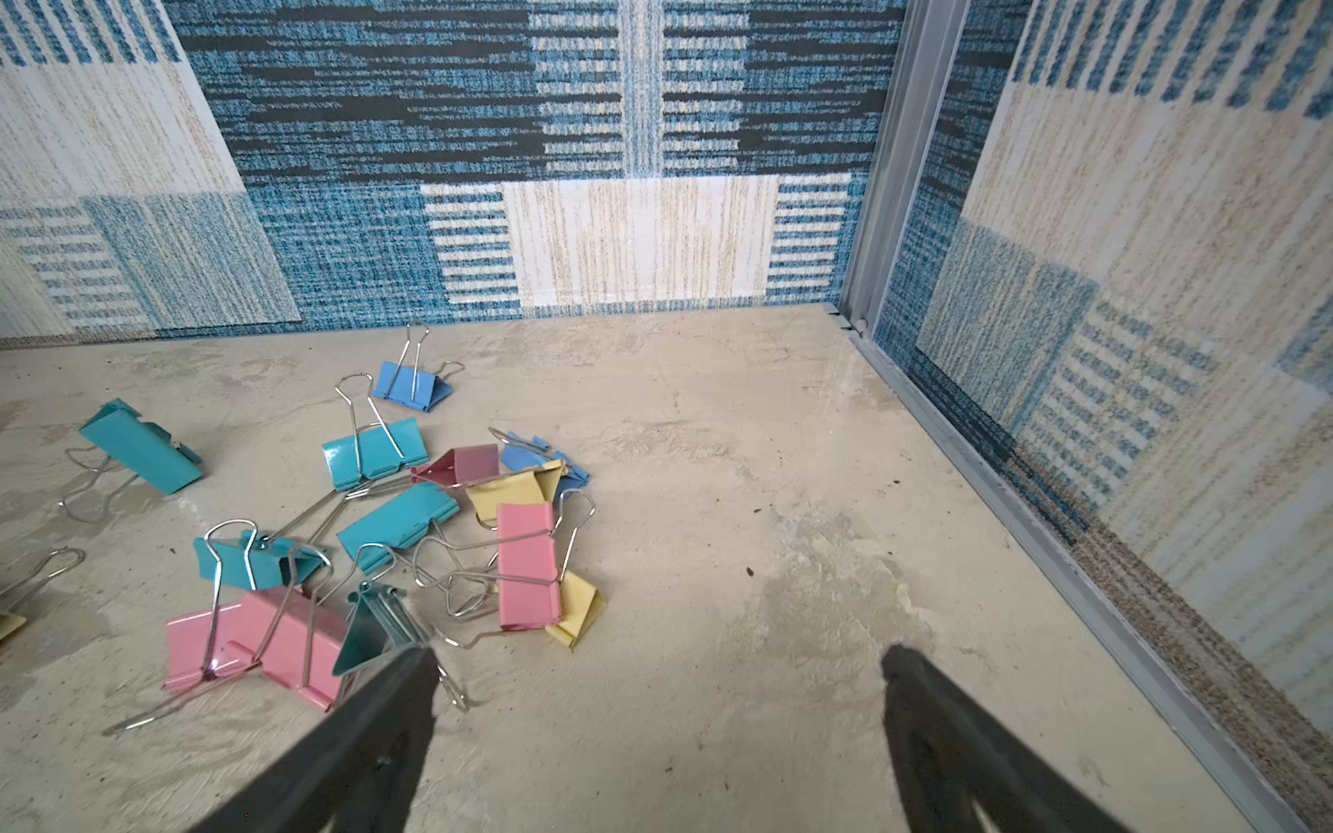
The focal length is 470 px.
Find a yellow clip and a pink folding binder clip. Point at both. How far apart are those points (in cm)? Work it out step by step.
Yellow clip: pixel (580, 600), depth: about 21.1 cm
Pink folding binder clip: pixel (530, 602), depth: about 20.1 cm
Offset in the image plane: about 2.0 cm
Depth offset = 21.1 - 20.1 = 1.0 cm
Straight-line distance = sqrt(offset in the image plane^2 + depth offset^2) = sqrt(2.0^2 + 1.0^2) = 2.2 cm
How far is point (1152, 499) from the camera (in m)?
0.239
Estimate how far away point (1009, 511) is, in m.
0.278
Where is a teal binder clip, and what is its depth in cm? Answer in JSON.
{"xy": [136, 443], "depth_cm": 26.1}
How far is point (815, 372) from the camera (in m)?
0.375
